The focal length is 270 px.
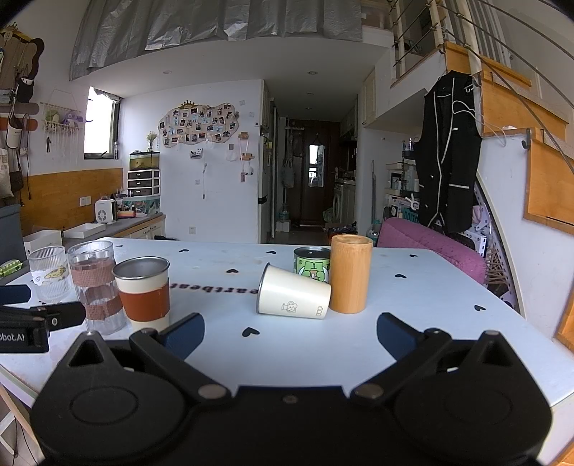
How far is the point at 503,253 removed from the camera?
2.084 ft

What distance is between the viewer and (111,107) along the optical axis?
225.4 centimetres

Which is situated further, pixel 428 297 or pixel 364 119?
pixel 364 119

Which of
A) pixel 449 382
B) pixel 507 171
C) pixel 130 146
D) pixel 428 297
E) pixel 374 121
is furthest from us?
pixel 130 146

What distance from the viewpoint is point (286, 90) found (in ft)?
8.771

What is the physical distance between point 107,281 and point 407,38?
1.938 m

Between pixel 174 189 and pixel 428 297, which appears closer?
pixel 428 297

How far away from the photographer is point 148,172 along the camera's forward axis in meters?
2.466

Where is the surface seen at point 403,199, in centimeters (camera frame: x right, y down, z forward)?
(67.2, -30.1, 152.0)

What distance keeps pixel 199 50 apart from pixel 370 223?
7.235ft

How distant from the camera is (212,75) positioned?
211.7cm

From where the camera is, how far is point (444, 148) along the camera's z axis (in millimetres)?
896

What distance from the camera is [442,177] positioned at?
913 mm

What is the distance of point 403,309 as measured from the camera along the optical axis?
432 mm

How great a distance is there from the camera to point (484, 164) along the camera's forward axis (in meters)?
0.692

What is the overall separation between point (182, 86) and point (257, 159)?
123.1 cm

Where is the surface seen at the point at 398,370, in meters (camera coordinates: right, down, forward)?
(0.028, 0.033, 0.062)

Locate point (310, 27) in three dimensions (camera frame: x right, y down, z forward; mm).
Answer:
(116, -1481, 1327)

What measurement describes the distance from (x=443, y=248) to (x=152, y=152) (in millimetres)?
2825

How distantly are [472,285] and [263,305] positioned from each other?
484 mm

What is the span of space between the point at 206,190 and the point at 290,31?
1785 mm

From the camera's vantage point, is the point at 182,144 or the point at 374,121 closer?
the point at 374,121

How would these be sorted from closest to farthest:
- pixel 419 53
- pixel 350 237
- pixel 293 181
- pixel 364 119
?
1. pixel 350 237
2. pixel 419 53
3. pixel 364 119
4. pixel 293 181
